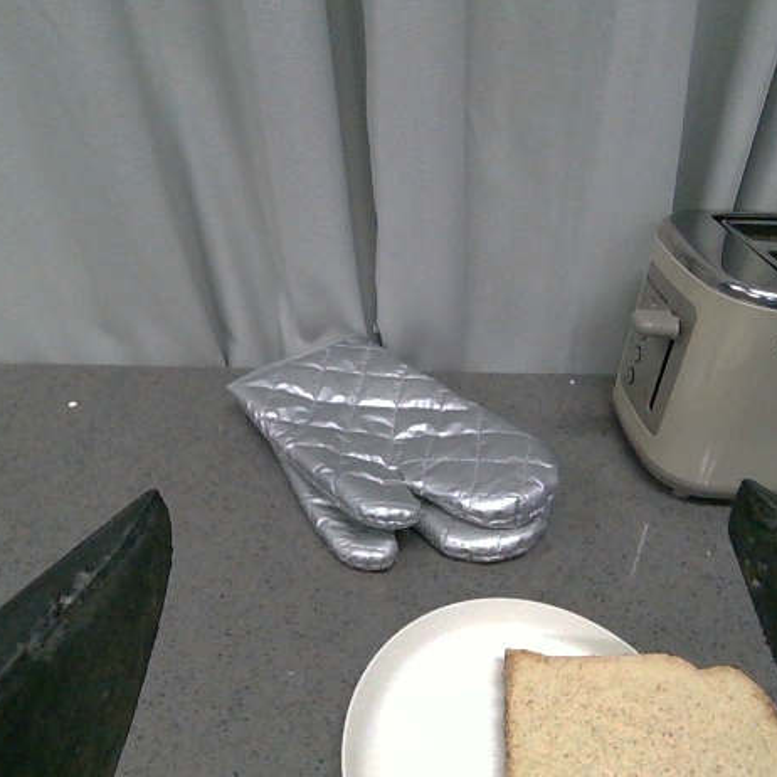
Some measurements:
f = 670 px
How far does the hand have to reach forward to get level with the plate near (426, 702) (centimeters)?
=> 15.8 cm
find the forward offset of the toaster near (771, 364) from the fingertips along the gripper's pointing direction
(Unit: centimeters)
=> 31.1 cm
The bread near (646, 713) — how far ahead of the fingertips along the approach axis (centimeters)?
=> 14.0 cm
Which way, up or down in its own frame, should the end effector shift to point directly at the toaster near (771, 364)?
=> down
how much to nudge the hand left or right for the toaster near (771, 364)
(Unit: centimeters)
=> right by 25.1 cm
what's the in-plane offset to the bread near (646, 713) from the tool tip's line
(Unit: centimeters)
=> right by 13.2 cm and down by 26.3 cm
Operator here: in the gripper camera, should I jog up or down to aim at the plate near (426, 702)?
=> down
